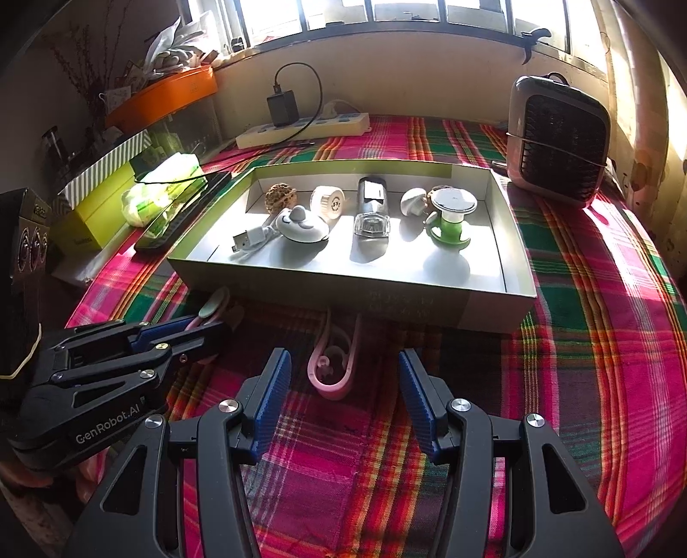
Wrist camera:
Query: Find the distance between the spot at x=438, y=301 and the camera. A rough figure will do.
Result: About 0.13 m from the camera.
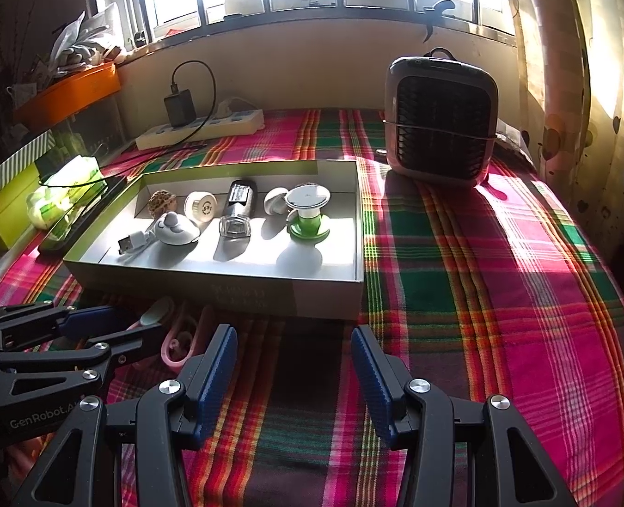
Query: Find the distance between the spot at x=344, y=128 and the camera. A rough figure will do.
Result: About 0.43 m from the camera.
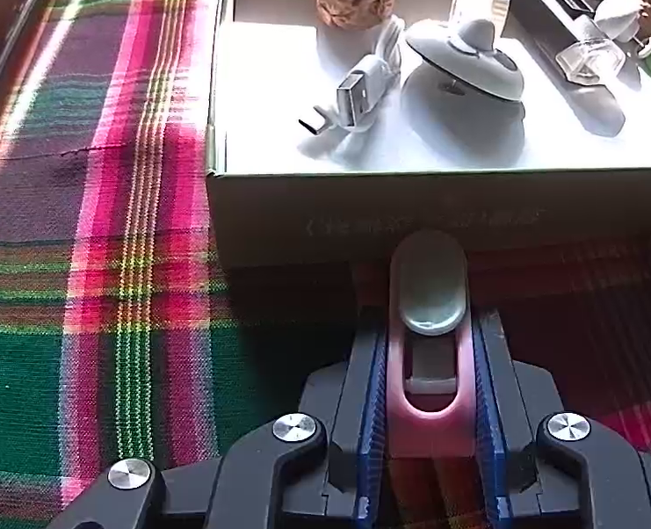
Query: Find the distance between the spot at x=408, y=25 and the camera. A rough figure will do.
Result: About 0.20 m from the camera.
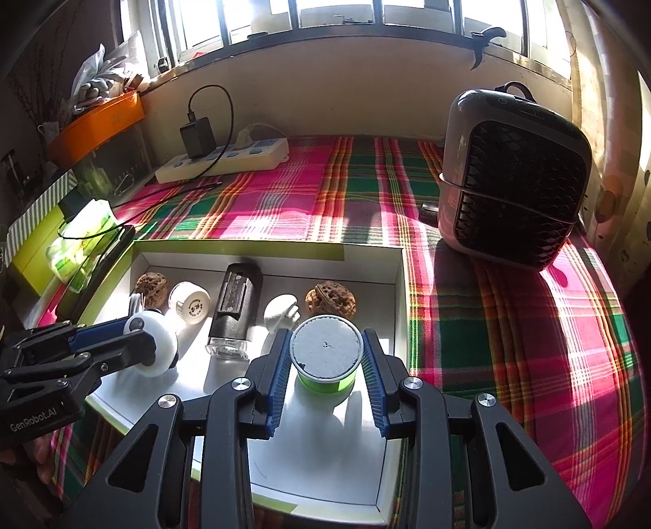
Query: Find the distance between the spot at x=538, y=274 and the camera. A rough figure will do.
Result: About 0.16 m from the camera.
